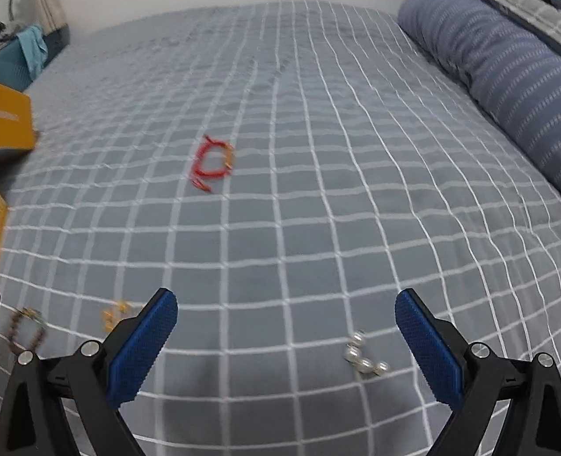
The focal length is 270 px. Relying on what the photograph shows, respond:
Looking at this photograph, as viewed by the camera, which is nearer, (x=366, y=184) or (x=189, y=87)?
(x=366, y=184)

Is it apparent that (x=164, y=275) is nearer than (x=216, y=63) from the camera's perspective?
Yes

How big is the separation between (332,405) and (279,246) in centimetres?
14.2

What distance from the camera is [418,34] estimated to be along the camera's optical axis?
63.2 cm

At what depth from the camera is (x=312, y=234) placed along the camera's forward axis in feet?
0.81

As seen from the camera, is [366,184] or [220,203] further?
[366,184]

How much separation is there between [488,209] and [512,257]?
0.228ft

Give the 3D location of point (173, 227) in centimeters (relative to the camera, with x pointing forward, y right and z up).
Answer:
(24.8, -10.3, 0.0)

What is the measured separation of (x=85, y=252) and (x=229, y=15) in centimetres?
95.5

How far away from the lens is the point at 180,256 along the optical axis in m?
0.23

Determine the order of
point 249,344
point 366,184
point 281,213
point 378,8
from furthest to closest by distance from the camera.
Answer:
point 378,8
point 366,184
point 281,213
point 249,344

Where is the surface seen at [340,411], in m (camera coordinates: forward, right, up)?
(0.158, 0.042, -0.132)

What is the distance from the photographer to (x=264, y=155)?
0.32m

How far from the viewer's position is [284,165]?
11.94 inches

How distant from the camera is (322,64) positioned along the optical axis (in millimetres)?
536

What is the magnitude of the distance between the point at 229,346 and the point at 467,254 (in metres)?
0.24

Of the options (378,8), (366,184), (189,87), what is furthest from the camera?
(378,8)

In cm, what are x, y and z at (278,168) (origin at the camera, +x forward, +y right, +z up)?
(30.0, -0.2, 6.7)

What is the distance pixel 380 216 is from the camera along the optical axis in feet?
0.86

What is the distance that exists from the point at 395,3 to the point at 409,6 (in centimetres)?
24.7

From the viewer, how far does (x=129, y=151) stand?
1.083 feet

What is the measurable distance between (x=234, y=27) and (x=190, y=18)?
231mm

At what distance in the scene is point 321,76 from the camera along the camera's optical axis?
1.619 ft
